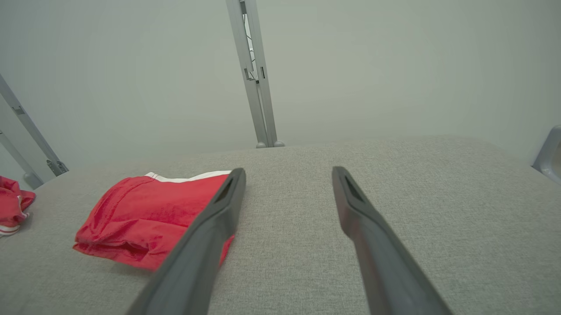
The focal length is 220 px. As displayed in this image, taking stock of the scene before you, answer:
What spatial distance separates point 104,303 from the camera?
0.228 metres

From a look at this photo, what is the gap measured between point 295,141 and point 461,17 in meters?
0.572

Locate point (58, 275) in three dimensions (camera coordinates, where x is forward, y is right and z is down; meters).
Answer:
(0.264, -0.287, 0.153)

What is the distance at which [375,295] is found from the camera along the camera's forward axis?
2.43 inches

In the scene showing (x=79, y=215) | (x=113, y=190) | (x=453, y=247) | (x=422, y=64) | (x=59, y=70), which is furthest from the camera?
(x=59, y=70)

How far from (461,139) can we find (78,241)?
0.632 metres

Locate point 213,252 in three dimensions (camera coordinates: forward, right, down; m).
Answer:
(0.071, -0.022, 0.032)

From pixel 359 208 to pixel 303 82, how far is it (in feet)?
2.125

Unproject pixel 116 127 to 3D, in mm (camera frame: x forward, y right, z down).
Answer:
(844, -651, -118)

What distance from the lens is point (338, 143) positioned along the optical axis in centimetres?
46.7

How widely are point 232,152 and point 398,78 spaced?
0.527m

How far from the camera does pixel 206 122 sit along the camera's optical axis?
78.7cm

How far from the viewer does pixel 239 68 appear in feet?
2.219

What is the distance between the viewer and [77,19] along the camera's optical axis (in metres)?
0.648

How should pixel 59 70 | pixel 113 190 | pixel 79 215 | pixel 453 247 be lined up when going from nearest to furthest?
pixel 453 247, pixel 113 190, pixel 79 215, pixel 59 70

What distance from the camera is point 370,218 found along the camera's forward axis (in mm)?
76

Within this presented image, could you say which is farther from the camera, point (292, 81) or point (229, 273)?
point (292, 81)

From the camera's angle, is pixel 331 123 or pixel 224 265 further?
pixel 331 123

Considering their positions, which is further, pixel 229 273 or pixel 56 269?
pixel 56 269

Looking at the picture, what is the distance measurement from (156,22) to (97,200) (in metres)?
0.542

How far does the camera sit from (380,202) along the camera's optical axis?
0.972ft

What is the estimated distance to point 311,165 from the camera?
399 mm

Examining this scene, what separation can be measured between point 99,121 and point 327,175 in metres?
0.943
